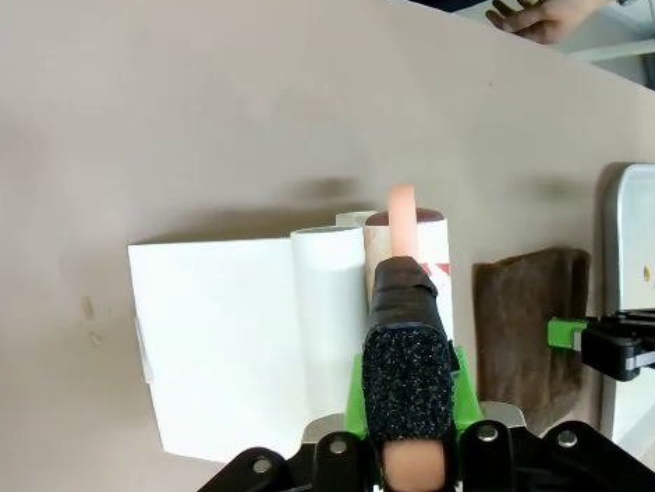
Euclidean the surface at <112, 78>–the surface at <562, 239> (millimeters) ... 382
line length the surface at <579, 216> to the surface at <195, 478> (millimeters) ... 396
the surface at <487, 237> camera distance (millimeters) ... 359
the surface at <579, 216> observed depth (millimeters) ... 436
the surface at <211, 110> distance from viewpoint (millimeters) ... 240
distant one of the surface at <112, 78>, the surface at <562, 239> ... surface at <562, 239>
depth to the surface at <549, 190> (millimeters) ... 406
